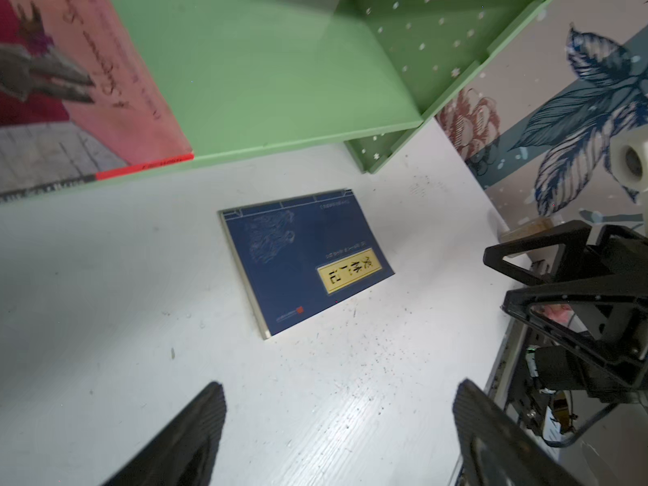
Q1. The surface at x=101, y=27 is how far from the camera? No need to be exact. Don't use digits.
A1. Sixteen centimetres.

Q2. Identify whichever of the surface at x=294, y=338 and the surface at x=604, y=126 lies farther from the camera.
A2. The surface at x=604, y=126.

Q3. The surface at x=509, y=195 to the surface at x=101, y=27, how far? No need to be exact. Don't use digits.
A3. Seventy-six centimetres.

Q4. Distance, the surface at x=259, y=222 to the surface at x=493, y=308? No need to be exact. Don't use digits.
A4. Forty-three centimetres.

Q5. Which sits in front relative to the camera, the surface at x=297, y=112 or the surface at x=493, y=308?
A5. The surface at x=297, y=112.

